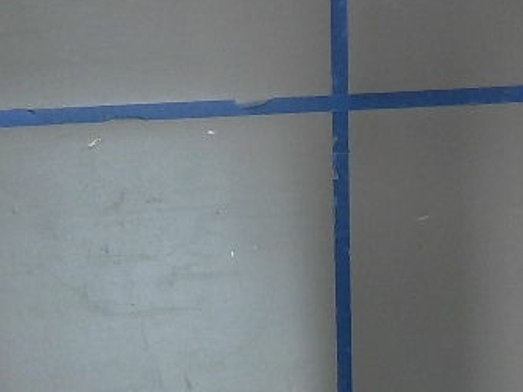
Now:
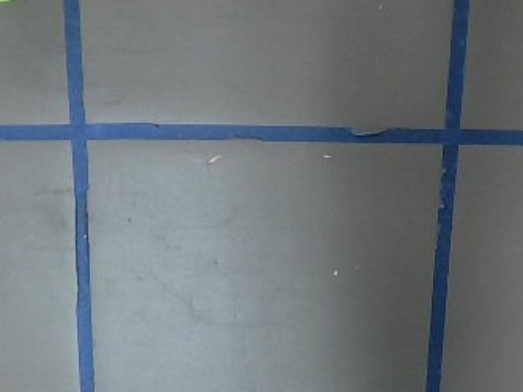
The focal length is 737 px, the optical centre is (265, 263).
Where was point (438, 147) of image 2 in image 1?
[327, 114]
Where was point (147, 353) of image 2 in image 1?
[46, 348]
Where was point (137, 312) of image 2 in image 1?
[32, 307]
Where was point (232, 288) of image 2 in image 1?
[126, 276]
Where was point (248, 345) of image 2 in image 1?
[149, 334]
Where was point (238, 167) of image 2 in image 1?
[120, 150]
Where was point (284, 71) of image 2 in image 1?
[157, 45]
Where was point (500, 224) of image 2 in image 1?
[399, 192]
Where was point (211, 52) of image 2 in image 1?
[80, 30]
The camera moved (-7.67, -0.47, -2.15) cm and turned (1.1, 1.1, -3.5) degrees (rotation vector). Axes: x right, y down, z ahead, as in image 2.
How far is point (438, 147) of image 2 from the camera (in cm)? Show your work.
In image 1: (327, 114)
Lens distortion: small
Corrected for the turn = (327, 114) rotated by (-1.1, -1.1, 3.5) degrees = (321, 132)
Shift in x = 321 - 438 = -117 px
Pixels from centre = 321 - 265 = 56 px
Depth = (focal length × move right - pixels from centre × move ahead) / shift = (737 × (-7.67) - 56 × (-2.15)) / (-117) = (-5652.79 - (-120.4)) / (-117) = -5532.39 / (-117) = 47.3 cm
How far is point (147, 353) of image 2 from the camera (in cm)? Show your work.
In image 1: (46, 348)
Lens distortion: small
Corrected for the turn = (46, 348) rotated by (-1.1, -1.1, 3.5) degrees = (25, 349)
Shift in x = 25 - 147 = -122 px
Pixels from centre = 25 - 265 = -240 px
Depth = (focal length × move right - pixels from centre × move ahead) / shift = (737 × (-7.67) - (-240) × (-2.15)) / (-122) = (-5652.79 - 516) / (-122) = -6168.79 / (-122) = 50.6 cm
